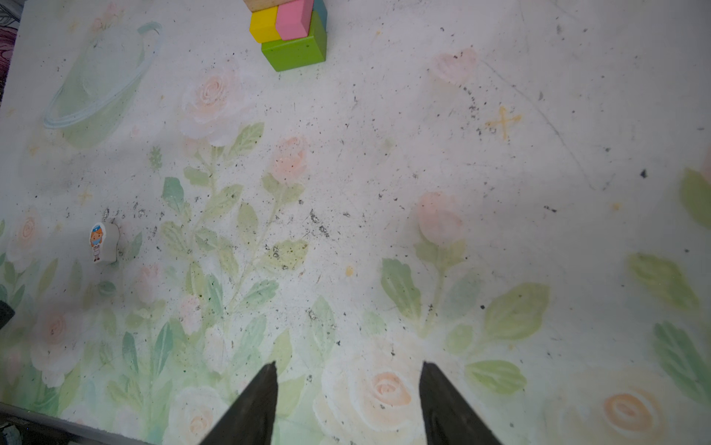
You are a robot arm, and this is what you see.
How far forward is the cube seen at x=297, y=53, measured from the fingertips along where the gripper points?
Approximately 24.7 centimeters.
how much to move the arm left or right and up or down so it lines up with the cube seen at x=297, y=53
About 4.9 centimeters to the left and 12.8 centimeters up.
